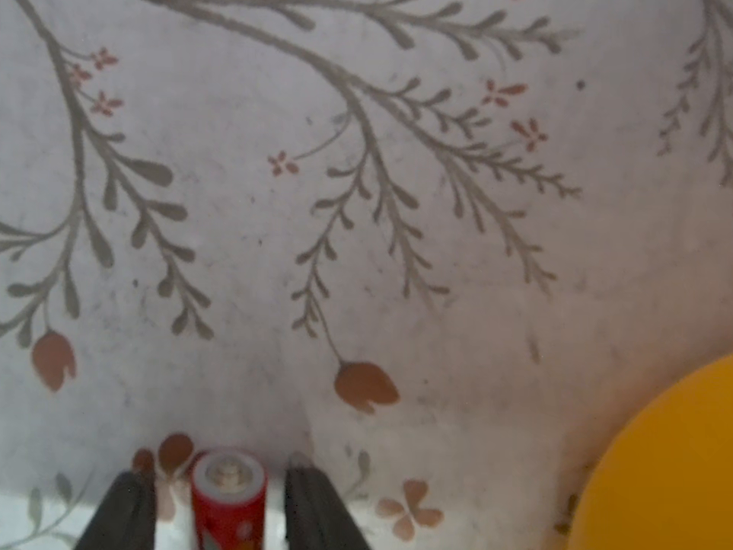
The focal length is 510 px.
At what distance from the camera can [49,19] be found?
6.8 centimetres

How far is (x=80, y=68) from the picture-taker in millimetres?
71

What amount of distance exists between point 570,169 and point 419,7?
0.119 feet

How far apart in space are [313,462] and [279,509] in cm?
1.1

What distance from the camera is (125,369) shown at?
0.287 ft

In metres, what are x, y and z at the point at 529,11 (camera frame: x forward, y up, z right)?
(0.086, 0.039, 0.025)

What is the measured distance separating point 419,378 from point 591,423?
1.31 inches

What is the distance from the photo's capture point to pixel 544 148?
0.09 meters

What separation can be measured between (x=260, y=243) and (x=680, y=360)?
7.9 cm

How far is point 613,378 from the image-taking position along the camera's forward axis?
0.11 meters

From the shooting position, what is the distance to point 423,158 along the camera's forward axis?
89mm

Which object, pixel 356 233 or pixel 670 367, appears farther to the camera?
pixel 670 367

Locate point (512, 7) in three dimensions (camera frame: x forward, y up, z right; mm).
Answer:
(85, 40, 22)

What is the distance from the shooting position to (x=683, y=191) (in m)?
0.10

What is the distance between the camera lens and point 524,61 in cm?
8.8

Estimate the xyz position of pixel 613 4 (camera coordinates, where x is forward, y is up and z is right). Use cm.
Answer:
(8.8, 4.0, 3.7)

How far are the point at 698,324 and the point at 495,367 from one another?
3.6cm

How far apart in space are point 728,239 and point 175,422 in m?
0.10

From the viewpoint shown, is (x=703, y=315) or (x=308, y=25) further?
(x=703, y=315)

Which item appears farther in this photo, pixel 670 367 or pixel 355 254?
pixel 670 367

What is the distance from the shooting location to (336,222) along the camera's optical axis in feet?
0.29
